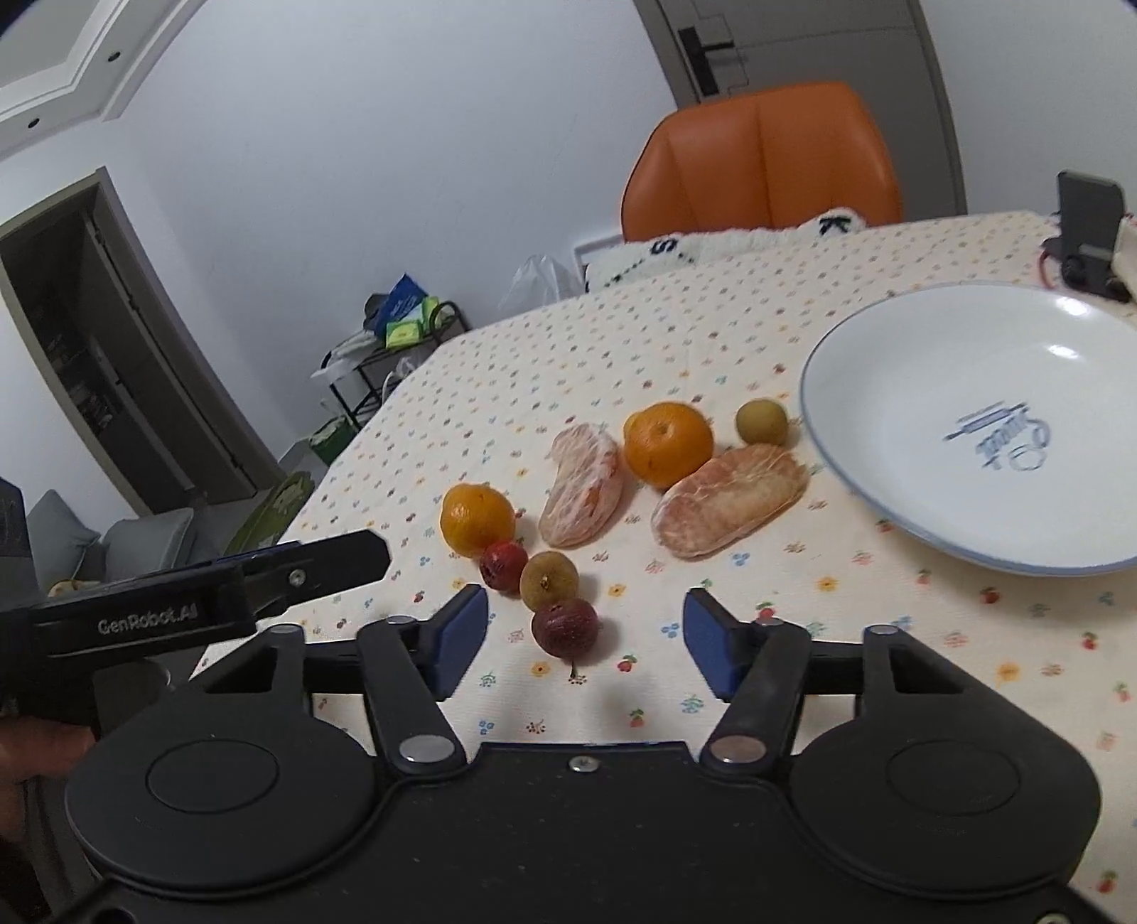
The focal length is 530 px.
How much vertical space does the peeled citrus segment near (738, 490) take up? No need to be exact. It stands 0.02 m high.
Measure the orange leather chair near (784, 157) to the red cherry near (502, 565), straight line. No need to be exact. Roughly 0.76 m in a straight line.
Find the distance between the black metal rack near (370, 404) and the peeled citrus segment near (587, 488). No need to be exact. The distance is about 2.12 m.
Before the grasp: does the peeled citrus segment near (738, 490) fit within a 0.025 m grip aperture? no
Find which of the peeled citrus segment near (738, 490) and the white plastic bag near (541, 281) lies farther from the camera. The farther one is the white plastic bag.
